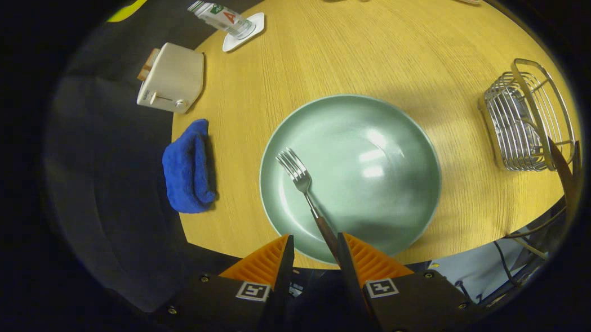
<question>What's the z-distance of pixel 176,232 from the camera (cm)? A rough figure will do. Don't use digits.</question>
<answer>fifty-two centimetres</answer>
<question>What's the z-distance of pixel 329,179 from the camera (cm)? A rough figure will do. Don't use digits.</question>
<answer>twenty centimetres</answer>
<question>What's the z-distance of pixel 278,249 from the camera (cm)? A rough figure will do. Don't use digits.</question>
<answer>twelve centimetres</answer>
<question>What's the z-distance of pixel 440,233 from the camera (cm)? A rough figure will do. Don't use digits.</question>
<answer>fourteen centimetres</answer>
